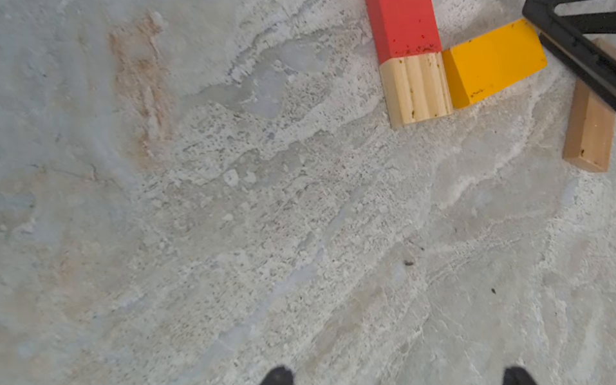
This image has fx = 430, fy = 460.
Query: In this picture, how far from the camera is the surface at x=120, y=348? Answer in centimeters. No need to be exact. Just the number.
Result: 18
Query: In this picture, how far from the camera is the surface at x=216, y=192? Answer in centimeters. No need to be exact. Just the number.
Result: 19
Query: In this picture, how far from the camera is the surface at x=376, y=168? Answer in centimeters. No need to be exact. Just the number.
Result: 21
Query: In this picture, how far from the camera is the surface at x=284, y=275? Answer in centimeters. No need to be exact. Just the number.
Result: 20
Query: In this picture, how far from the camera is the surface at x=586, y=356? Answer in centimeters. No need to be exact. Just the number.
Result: 24
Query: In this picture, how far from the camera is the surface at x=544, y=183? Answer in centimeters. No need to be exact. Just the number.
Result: 23
